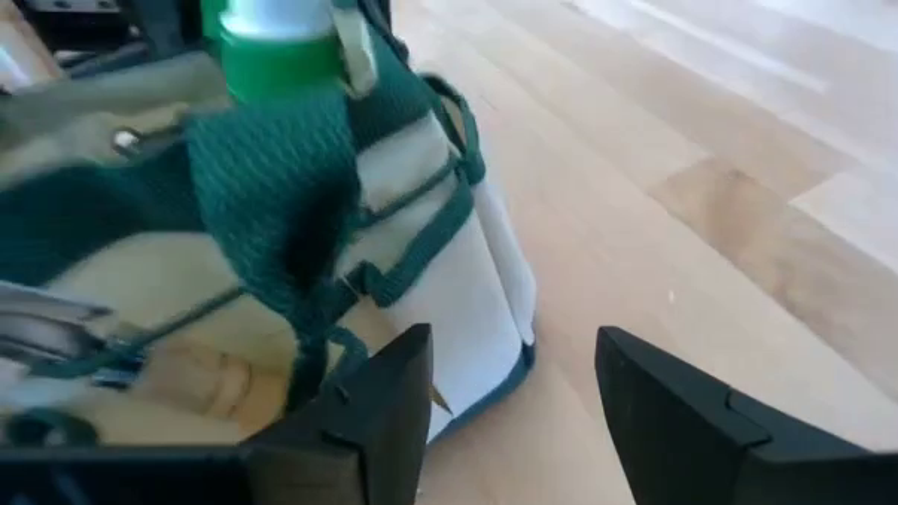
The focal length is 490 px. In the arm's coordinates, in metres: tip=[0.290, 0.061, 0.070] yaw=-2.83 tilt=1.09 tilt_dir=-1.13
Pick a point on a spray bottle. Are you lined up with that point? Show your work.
Spray bottle: at (276, 43)
Going straight down, the gripper lands at: (561, 475)
Offset right in the picture: about -0.048 m
Offset up in the picture: about 0.060 m
Picture right, in the arm's axes = (cos(yaw), sin(yaw)) = (cos(-2.83), sin(-2.83)) = (-0.952, -0.307)
Picture up, in the arm's axes = (-sin(yaw), cos(yaw)) = (0.307, -0.952)
Move = offset right * picture right + offset up * picture up = -0.048 * (-0.952, -0.307) + 0.060 * (0.307, -0.952) = (0.064, -0.042) m
New position = tip + move = (0.290, 0.061) + (0.064, -0.042) = (0.354, 0.019) m
Length of the move = sqrt(0.064^2 + (-0.042)^2) = 0.077 m
Lined up (within 0.02 m)? 0.077 >= 0.02, so no
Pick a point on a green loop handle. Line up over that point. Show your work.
Green loop handle: at (283, 209)
Going straight down, the gripper lands at: (561, 475)
Offset right in the picture: about -0.029 m
Offset up in the picture: about -0.003 m
Picture right, in the arm's axes = (cos(yaw), sin(yaw)) = (cos(-2.83), sin(-2.83)) = (-0.952, -0.307)
Picture up, in the arm's axes = (-sin(yaw), cos(yaw)) = (0.307, -0.952)
Move = offset right * picture right + offset up * picture up = -0.029 * (-0.952, -0.307) + (-0.003) * (0.307, -0.952) = (0.027, 0.012) m
New position = tip + move = (0.290, 0.061) + (0.027, 0.012) = (0.317, 0.073) m
Length of the move = sqrt(0.027^2 + 0.012^2) = 0.030 m
Already lined up (within 0.02 m)? 0.030 >= 0.02, so no
